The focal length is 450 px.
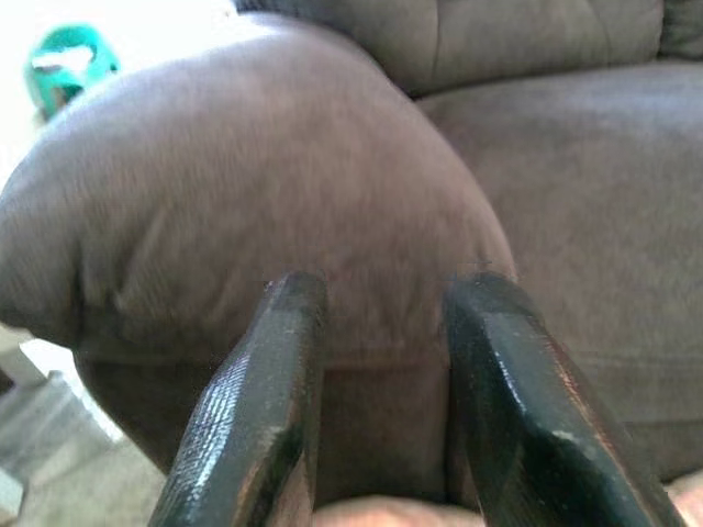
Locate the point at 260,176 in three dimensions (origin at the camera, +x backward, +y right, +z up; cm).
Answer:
(-18.0, -3.8, 3.5)

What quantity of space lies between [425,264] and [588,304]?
158 mm

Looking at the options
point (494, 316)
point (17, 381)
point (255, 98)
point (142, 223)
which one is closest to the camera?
point (494, 316)

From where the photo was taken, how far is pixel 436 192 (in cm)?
21.2

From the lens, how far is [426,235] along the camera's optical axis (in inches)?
7.73

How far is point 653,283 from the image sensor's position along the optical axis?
0.968ft

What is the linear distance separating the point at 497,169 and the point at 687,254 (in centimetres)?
16.0

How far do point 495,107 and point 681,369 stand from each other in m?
0.35

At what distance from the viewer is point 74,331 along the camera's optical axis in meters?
0.19

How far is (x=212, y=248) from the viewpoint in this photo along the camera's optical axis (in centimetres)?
17.2

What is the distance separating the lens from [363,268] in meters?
0.18

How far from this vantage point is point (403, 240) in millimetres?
191

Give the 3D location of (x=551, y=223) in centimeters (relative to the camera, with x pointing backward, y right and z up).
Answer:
(-33.3, 14.8, 3.0)

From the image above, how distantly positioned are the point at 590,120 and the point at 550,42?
0.28 metres

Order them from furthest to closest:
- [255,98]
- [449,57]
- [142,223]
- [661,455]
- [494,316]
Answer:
[449,57], [661,455], [255,98], [142,223], [494,316]

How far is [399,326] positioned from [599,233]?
208mm

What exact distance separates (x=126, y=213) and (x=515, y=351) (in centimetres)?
15.5

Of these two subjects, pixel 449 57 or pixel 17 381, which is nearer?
pixel 449 57

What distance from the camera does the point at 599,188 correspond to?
35.3 centimetres

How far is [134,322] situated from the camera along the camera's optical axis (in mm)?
180

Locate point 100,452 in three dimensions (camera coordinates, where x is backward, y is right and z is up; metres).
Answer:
(-0.750, -0.436, -0.325)

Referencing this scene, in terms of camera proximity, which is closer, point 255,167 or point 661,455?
point 255,167

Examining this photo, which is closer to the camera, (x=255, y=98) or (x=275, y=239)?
(x=275, y=239)
